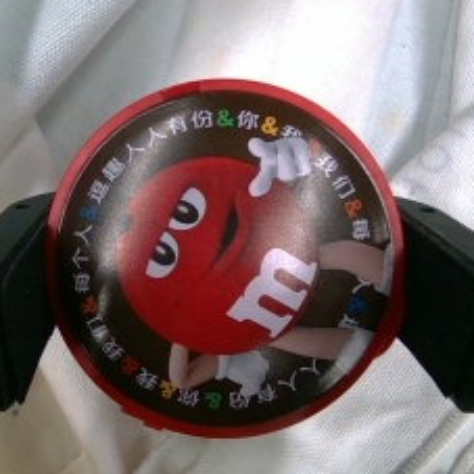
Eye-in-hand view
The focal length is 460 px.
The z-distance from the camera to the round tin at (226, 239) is 7 cm.
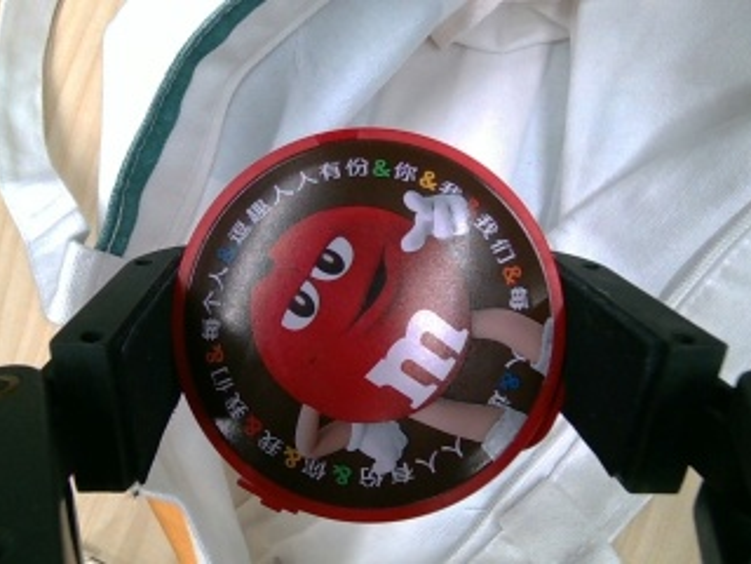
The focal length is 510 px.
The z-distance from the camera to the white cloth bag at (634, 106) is 20 cm.
